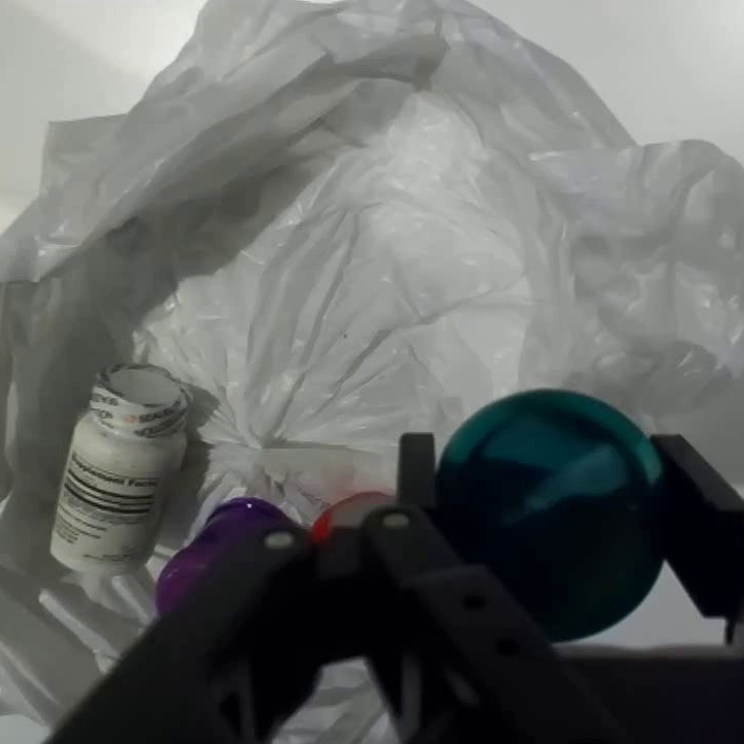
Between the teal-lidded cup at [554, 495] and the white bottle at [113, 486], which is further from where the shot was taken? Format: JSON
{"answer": "white bottle"}
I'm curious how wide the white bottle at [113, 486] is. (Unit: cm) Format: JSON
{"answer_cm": 4.2}
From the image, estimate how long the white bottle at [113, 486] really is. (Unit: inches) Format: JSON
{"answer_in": 3.6}
